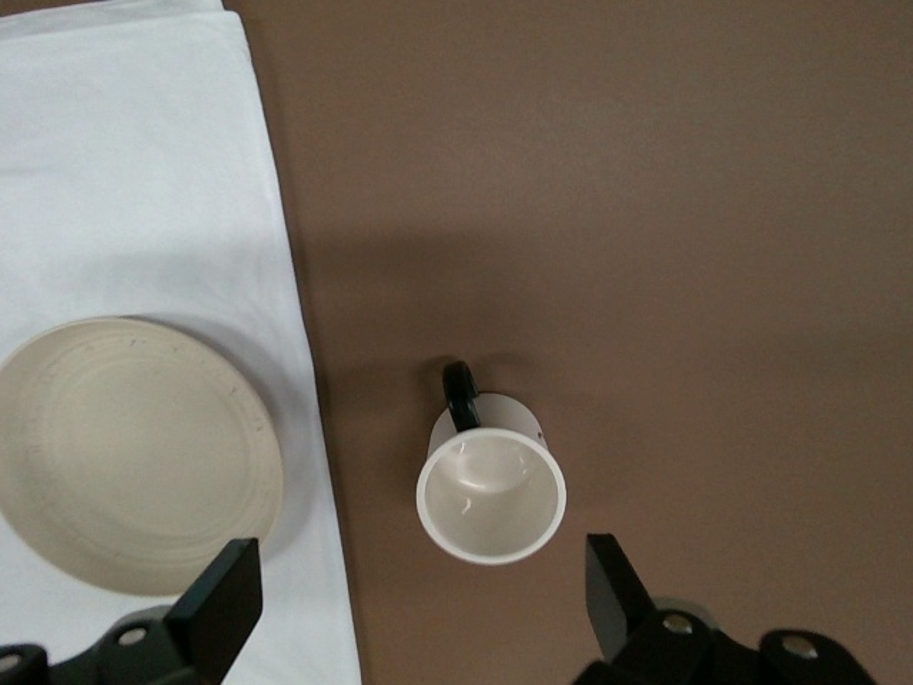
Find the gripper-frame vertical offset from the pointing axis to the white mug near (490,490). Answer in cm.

Move the gripper 8.6 centimeters down.

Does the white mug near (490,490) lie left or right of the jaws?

Right, I think.

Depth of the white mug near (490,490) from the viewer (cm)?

About 43.6 centimeters.

